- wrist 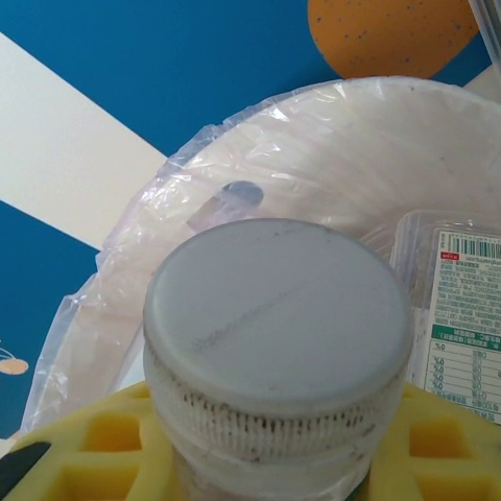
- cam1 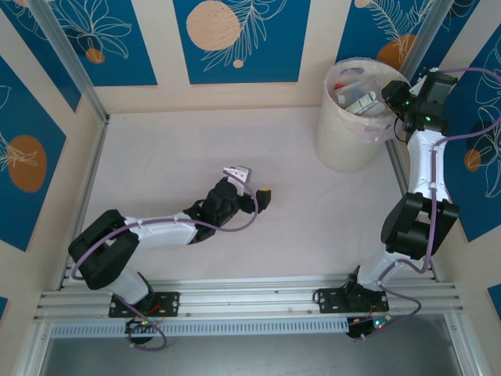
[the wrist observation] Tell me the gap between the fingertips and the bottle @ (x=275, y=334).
1.6 inches

